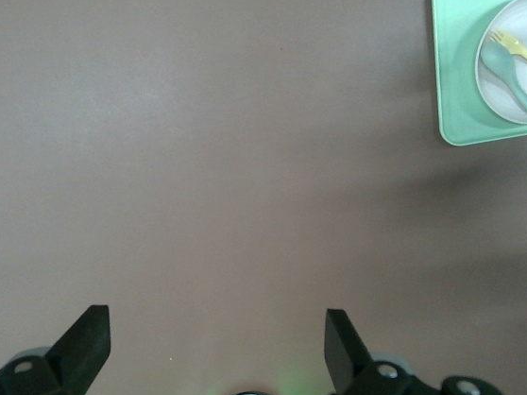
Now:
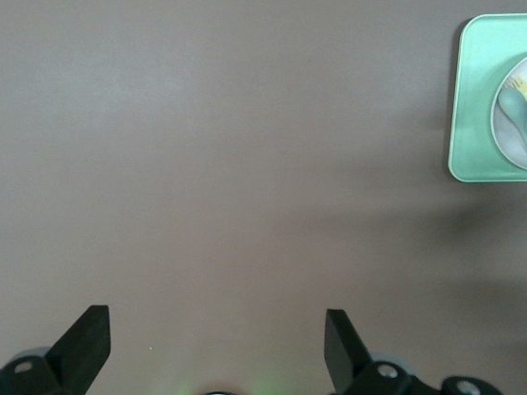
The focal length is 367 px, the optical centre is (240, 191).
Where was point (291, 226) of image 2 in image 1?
[290, 217]
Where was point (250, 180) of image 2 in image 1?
[242, 178]
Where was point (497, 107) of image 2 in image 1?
[480, 64]
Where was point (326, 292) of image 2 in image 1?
[336, 278]
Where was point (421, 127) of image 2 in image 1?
[406, 97]
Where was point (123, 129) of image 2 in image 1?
[108, 147]
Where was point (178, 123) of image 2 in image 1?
[161, 132]
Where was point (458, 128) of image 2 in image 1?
[444, 91]
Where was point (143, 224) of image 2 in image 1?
[143, 237]
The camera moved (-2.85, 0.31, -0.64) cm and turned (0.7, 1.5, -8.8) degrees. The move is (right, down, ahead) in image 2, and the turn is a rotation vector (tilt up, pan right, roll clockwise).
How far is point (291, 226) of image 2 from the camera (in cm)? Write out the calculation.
In image 1: (290, 217)
Lens distortion: small
Corrected for the turn = (290, 217) rotated by (-0.7, -1.5, 8.8) degrees = (275, 228)
Disparity in x = 275 - 291 = -16 px
Pixels from centre = 275 - 240 = 35 px
Depth = (focal length * move right - pixels from centre * move ahead) / disparity = (367 * (-2.85) - 35 * (-0.64)) / (-16) = (-1045.95 - (-22.4)) / (-16) = -1023.55 / (-16) = 64.0 cm
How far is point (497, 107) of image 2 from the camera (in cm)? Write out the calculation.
In image 1: (480, 64)
Lens distortion: small
Corrected for the turn = (480, 64) rotated by (-0.7, -1.5, 8.8) degrees = (482, 108)
Disparity in x = 482 - 497 = -15 px
Pixels from centre = 482 - 240 = 242 px
Depth = (focal length * move right - pixels from centre * move ahead) / disparity = (367 * (-2.85) - 242 * (-0.64)) / (-15) = (-1045.95 - (-154.88)) / (-15) = -891.07 / (-15) = 59.4 cm
